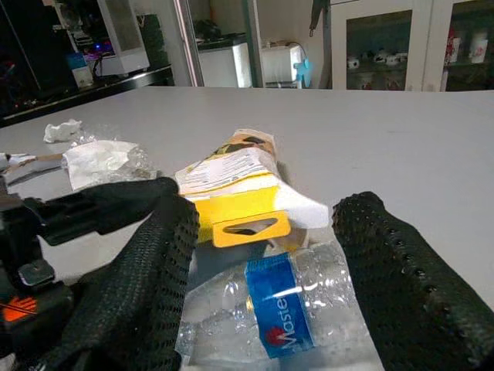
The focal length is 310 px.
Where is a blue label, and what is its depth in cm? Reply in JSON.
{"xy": [283, 330], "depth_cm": 14.5}
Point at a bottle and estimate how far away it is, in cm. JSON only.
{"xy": [234, 322], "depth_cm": 15.3}
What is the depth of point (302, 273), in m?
0.154
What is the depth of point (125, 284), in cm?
6.1
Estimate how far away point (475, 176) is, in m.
0.271
